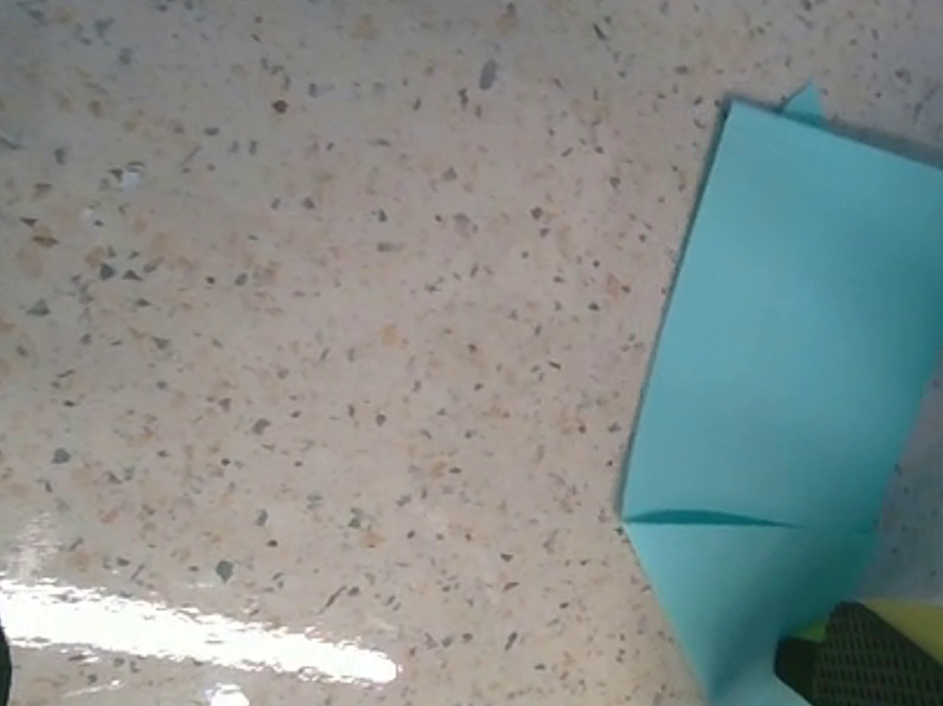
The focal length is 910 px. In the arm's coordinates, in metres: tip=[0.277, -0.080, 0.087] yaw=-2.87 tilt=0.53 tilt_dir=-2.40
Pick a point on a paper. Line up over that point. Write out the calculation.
Paper: pixel (830, 257)
Spot straight below the gripper: (206, 403)
Gap right in the picture: about 0.155 m
Gap up in the picture: about 0.014 m
Picture right, in the arm's axes = (cos(yaw), sin(yaw)) = (cos(-2.87), sin(-2.87)) = (-0.963, -0.268)
Picture up, in the arm's axes = (-sin(yaw), cos(yaw)) = (0.268, -0.963)
Move = gap right * picture right + gap up * picture up = 0.155 * (-0.963, -0.268) + 0.014 * (0.268, -0.963) = (-0.146, -0.055) m
Goal = tip + move = (0.277, -0.080) + (-0.146, -0.055) = (0.131, -0.135) m
Distance to move = sqrt((-0.146)^2 + (-0.055)^2) = 0.156 m
Lined up already (within 0.02 m)? 0.156 >= 0.02, so no
